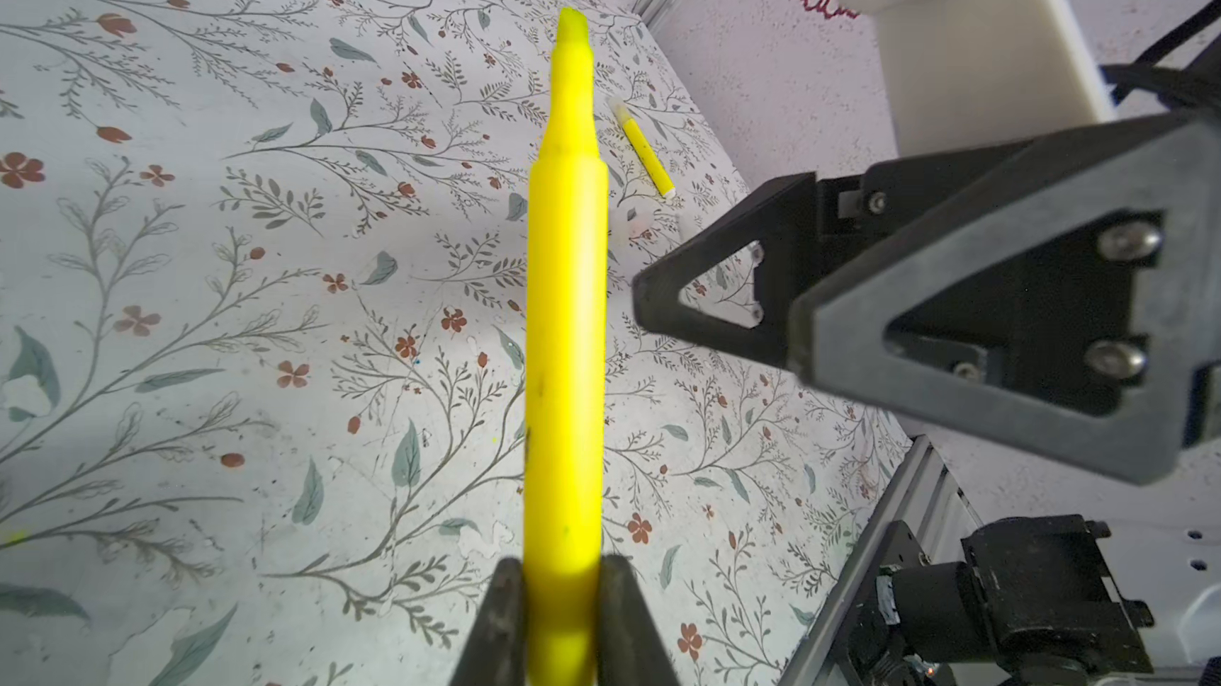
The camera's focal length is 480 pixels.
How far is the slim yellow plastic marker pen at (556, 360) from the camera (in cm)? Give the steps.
True size ≈ 1.4 cm
Edge pixels: (525, 360), (604, 362)
Size in pixels = √((604 − 525)² + (362 − 360)²) = 79 px
Distance = focal length × true size ÷ size in pixels = 480 × 1.4 ÷ 79 = 8.5 cm
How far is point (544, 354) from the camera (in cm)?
8.6
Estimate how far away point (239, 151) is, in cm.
26.6
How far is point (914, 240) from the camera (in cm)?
8.9
